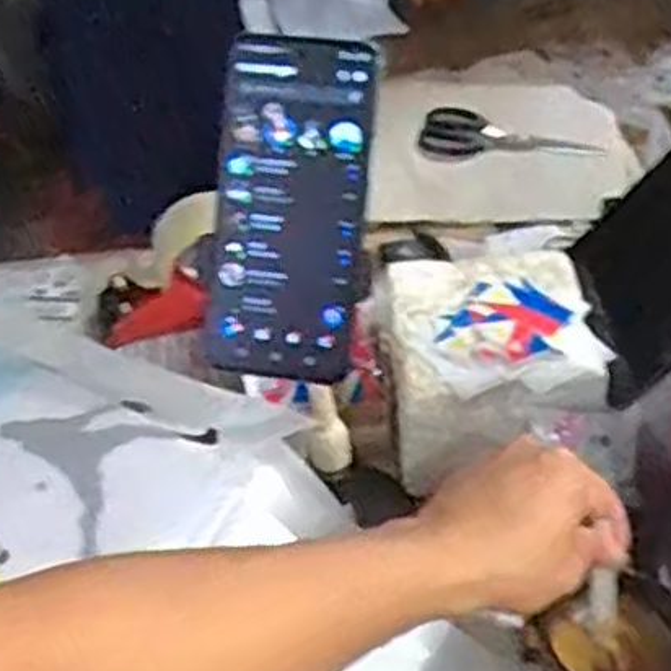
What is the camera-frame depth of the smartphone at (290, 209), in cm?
53.1
